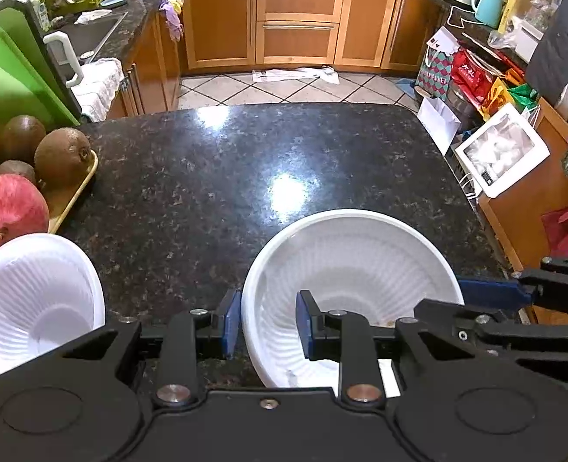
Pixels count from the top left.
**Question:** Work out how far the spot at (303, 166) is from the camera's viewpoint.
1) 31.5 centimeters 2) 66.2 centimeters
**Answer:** 1

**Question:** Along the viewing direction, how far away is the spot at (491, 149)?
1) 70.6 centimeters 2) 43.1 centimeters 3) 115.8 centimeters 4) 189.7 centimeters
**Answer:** 3

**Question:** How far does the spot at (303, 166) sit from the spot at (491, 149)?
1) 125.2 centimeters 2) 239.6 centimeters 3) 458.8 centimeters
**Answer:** 1

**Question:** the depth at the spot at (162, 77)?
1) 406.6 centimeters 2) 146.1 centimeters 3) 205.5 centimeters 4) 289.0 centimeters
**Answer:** 2

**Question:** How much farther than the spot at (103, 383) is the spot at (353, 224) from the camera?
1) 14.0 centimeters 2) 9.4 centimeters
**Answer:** 1

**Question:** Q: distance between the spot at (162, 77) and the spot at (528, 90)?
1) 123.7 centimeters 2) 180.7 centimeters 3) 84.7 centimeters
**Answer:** 2

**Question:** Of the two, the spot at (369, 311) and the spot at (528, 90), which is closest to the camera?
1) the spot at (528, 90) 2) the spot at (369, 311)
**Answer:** 2

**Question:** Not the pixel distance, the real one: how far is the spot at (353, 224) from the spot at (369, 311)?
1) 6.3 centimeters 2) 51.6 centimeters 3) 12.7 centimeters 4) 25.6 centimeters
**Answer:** 1

